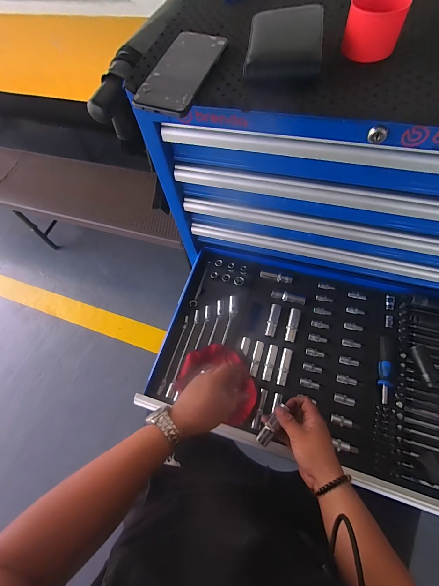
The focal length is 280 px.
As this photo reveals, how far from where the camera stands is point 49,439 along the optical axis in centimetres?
118.8

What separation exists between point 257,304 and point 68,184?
0.934m

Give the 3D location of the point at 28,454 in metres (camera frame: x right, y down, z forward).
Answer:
(-0.820, 0.689, 1.180)

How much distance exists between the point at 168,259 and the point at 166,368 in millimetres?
800

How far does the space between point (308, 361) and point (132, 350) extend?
0.909 metres

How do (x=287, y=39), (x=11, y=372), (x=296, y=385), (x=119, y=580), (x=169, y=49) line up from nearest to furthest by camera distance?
(x=119, y=580), (x=287, y=39), (x=169, y=49), (x=296, y=385), (x=11, y=372)

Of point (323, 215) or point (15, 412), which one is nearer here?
point (323, 215)

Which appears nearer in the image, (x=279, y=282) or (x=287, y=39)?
(x=287, y=39)

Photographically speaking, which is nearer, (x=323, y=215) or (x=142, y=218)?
(x=323, y=215)

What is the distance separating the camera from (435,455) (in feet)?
1.577

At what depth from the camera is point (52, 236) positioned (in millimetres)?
1467

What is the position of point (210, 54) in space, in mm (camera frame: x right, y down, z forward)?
(-12, -323, 373)

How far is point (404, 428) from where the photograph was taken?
50.6 cm

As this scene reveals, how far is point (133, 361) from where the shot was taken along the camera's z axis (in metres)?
1.251

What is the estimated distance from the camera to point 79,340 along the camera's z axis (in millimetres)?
1314

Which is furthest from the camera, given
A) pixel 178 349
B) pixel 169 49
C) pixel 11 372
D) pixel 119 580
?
pixel 11 372

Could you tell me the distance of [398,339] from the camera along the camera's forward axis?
0.580 meters

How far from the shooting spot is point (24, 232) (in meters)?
1.595

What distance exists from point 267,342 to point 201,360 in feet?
0.493

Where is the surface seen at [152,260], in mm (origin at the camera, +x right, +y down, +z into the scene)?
(-326, -159, 1345)

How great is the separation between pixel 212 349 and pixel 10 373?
48.64 inches

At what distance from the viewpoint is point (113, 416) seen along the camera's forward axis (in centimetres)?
118.6

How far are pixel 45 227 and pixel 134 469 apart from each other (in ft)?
4.669
